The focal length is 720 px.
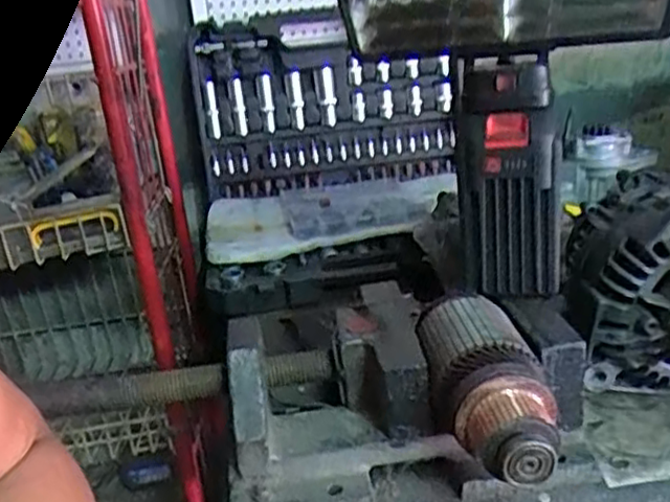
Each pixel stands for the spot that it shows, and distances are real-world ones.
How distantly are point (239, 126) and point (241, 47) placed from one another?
105 mm

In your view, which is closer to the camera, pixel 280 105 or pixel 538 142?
pixel 538 142

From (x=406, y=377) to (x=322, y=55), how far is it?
1.984ft

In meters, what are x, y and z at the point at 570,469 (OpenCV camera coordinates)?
(0.160, 0.149, 0.492)

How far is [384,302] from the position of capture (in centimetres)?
56.1

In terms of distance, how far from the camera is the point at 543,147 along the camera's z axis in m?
0.513

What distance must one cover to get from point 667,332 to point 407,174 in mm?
527

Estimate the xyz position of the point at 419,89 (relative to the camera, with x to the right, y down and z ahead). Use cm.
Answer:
(11.5, -22.1, 98.3)

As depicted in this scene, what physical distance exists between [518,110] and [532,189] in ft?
0.189

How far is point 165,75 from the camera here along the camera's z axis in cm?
101.6

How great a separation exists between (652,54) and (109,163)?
2.378 ft

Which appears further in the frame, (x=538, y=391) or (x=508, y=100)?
(x=508, y=100)

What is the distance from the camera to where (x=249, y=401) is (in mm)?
493

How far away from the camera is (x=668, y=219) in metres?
0.528

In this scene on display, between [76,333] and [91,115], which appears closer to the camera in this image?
[91,115]

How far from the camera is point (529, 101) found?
0.512 meters

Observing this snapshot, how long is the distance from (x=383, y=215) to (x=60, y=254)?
369mm

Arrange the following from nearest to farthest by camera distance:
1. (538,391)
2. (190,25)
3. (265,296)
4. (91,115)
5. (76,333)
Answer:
1. (538,391)
2. (265,296)
3. (91,115)
4. (190,25)
5. (76,333)

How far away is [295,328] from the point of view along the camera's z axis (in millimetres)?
733

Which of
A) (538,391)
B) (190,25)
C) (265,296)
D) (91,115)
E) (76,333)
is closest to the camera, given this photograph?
(538,391)

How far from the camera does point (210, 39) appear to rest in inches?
38.16

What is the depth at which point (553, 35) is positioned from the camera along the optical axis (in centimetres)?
49.4

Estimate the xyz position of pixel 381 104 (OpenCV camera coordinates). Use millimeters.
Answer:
(64, -203, 992)
